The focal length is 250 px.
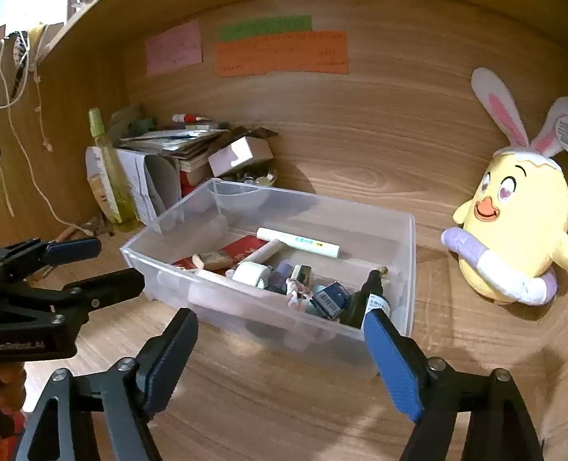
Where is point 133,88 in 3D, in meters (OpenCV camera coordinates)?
(-0.329, -0.322, 0.422)

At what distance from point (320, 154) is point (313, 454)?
0.370m

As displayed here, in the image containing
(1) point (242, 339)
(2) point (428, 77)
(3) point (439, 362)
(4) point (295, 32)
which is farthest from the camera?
(4) point (295, 32)

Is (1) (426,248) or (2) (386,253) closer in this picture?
(2) (386,253)

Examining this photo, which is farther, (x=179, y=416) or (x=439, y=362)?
(x=179, y=416)

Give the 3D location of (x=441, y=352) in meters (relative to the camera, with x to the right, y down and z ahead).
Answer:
(0.153, 0.114, 0.188)

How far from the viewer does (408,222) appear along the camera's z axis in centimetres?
24.6

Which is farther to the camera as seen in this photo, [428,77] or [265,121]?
[265,121]

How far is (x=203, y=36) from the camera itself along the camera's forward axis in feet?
1.046

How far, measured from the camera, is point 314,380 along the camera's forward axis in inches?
7.23

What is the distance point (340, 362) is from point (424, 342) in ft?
0.315

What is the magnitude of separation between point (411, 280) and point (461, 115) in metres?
0.249

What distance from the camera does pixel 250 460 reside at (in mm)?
125

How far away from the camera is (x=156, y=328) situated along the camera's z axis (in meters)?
0.226

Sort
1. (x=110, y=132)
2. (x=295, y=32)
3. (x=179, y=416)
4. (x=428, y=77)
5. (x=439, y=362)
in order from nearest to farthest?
1. (x=439, y=362)
2. (x=179, y=416)
3. (x=428, y=77)
4. (x=295, y=32)
5. (x=110, y=132)

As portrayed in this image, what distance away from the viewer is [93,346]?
199 millimetres

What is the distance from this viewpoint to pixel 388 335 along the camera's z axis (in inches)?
3.51

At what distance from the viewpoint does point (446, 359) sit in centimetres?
18.1

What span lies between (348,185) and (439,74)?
22.2cm

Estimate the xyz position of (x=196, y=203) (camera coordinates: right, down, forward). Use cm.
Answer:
(-10.9, -3.5, 30.4)

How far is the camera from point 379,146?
32.7 cm

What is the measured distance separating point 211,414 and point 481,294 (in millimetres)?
323

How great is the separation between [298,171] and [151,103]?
1.132 ft
